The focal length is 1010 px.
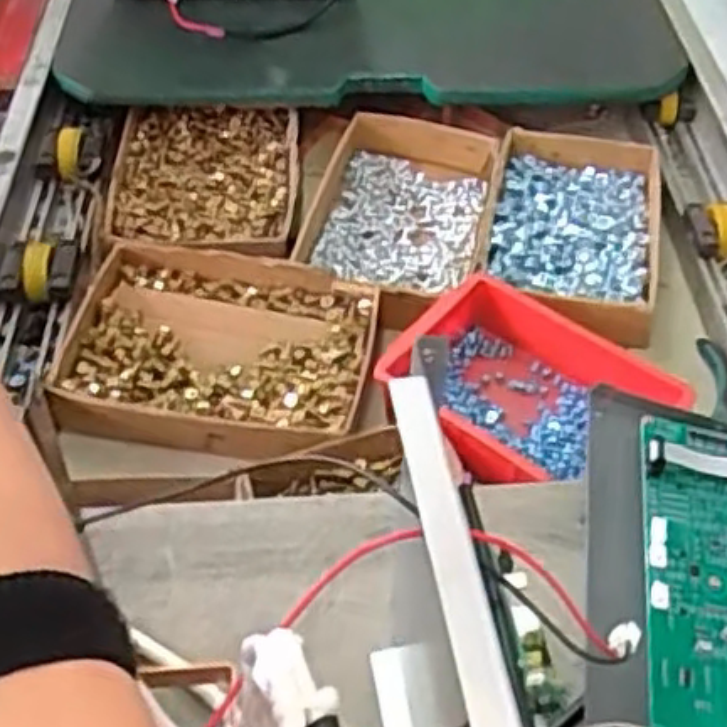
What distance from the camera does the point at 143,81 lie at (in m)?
0.92

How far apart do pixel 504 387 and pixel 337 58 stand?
38.6 centimetres

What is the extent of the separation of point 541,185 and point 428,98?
138 millimetres

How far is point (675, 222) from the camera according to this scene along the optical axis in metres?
0.88

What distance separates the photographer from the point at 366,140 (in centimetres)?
96.6

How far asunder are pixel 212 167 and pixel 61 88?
0.505 ft

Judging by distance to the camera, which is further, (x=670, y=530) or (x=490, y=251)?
(x=490, y=251)

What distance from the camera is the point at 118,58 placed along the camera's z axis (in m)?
0.94

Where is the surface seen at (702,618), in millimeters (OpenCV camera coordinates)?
(185, 137, 554)

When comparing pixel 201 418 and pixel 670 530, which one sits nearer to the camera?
pixel 670 530

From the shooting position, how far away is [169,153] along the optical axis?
3.083ft

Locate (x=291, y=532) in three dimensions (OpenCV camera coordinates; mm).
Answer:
(-40, 98, 624)

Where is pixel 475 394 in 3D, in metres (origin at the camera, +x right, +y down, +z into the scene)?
(0.088, 0.023, 0.793)

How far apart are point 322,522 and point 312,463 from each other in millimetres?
107

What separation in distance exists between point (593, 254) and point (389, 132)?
9.18 inches

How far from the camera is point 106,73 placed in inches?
36.46

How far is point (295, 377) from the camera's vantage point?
77.5 cm

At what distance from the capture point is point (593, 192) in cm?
91.7

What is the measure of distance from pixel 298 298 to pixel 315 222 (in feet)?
0.32

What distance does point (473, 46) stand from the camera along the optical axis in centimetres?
108.2

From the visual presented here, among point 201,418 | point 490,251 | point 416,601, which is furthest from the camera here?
point 490,251

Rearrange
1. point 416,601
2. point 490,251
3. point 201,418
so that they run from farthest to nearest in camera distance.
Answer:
1. point 490,251
2. point 201,418
3. point 416,601
